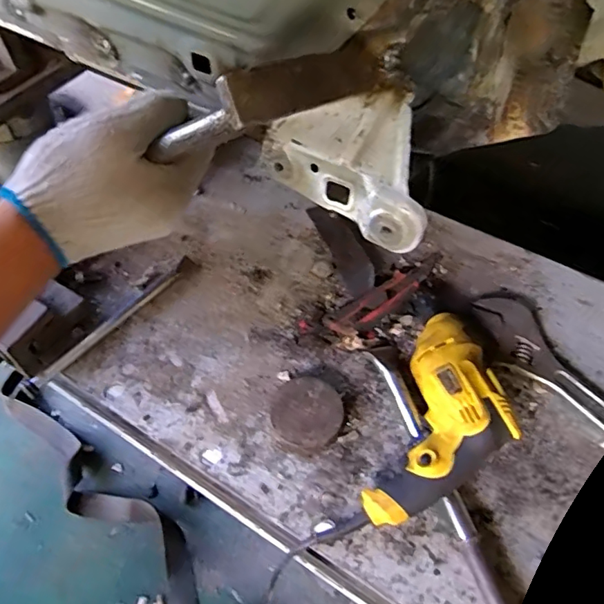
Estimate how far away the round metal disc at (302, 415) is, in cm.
61.6
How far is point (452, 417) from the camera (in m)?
0.535
